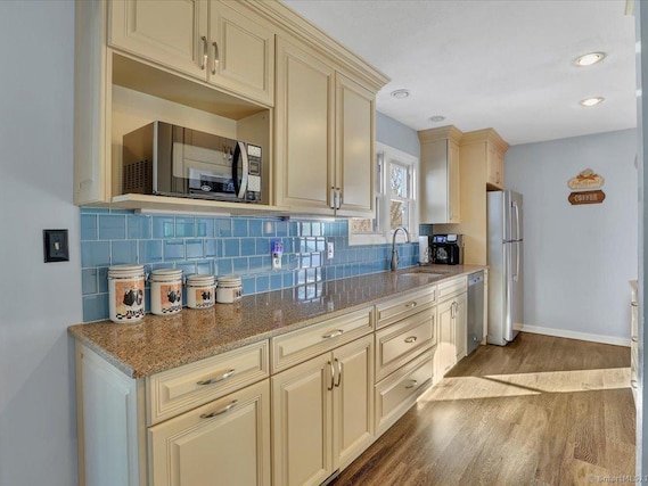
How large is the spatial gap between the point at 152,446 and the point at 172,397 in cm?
13

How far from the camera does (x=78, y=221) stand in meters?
1.39

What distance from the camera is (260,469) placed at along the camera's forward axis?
4.34 ft

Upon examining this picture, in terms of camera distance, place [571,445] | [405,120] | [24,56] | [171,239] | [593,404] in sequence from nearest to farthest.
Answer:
[24,56] → [171,239] → [571,445] → [593,404] → [405,120]

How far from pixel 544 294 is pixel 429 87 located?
308 centimetres

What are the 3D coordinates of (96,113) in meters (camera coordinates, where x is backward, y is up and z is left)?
(-1.24, 0.45, 0.79)

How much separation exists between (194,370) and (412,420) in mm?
1754

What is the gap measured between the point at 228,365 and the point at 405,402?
5.18 ft

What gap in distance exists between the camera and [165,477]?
1.03 m

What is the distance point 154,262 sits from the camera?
63.9 inches

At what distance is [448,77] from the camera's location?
98.4 inches

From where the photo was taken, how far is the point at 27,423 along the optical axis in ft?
4.17

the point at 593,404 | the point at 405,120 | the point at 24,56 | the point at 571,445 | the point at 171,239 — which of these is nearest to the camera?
the point at 24,56

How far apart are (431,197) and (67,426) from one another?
352 centimetres

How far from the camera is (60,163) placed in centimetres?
135

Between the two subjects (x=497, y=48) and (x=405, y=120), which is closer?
(x=497, y=48)

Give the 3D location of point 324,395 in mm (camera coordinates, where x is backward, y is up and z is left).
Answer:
(-1627, -696, 0)

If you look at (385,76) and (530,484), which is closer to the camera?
(530,484)

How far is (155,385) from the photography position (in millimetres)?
1009

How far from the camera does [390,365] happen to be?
7.04 ft

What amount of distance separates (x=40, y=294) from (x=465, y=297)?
123 inches

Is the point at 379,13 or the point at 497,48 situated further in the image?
the point at 497,48

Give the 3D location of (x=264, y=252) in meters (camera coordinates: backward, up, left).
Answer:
(-2.13, -0.05, 0.35)
